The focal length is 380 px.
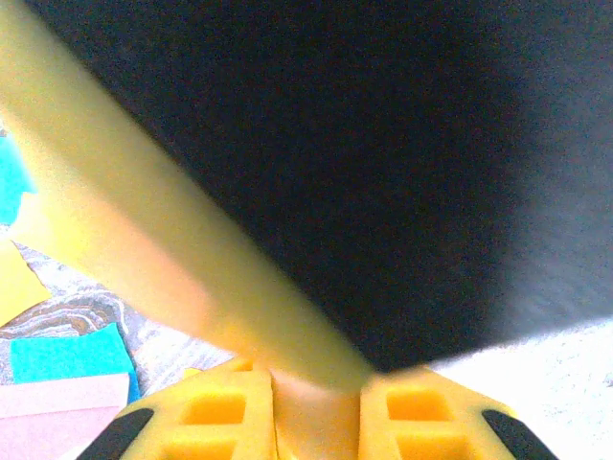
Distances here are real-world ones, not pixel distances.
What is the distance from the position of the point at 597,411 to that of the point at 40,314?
314 millimetres

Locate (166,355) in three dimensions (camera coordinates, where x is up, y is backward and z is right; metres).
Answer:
(-0.069, -0.206, -0.080)

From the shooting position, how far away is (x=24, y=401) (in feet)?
0.65

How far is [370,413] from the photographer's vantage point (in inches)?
2.39

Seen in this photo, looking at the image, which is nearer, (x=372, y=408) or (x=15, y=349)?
(x=372, y=408)

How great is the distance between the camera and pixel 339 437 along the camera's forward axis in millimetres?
71

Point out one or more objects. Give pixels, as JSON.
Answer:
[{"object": "yellowish bar", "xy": [144, 220]}]

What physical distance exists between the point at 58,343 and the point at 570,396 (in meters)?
0.28

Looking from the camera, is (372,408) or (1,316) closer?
(372,408)

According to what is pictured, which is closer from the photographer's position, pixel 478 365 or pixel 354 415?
pixel 354 415

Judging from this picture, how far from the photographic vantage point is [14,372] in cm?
20.0

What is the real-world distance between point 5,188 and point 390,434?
0.861 ft

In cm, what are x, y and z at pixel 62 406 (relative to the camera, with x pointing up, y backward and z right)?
(-9.4, -19.7, -13.2)

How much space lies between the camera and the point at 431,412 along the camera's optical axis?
0.07m

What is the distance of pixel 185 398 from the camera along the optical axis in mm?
66

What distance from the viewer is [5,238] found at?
217 millimetres

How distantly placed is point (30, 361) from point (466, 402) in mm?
230

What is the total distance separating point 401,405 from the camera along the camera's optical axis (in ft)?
0.22
